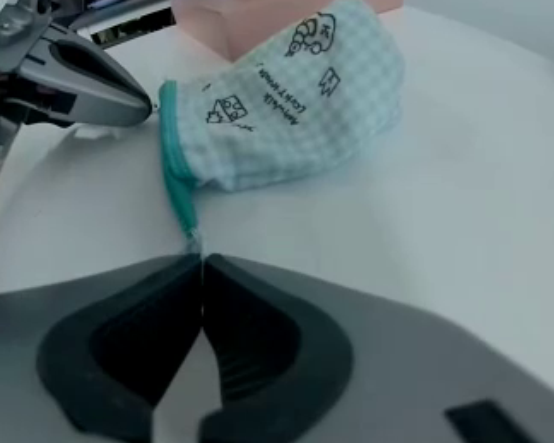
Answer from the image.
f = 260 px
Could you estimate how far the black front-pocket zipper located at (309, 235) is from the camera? No black front-pocket zipper in view, so I can't say.
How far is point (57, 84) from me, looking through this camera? It's 10.4 cm away.
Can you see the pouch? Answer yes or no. Yes.
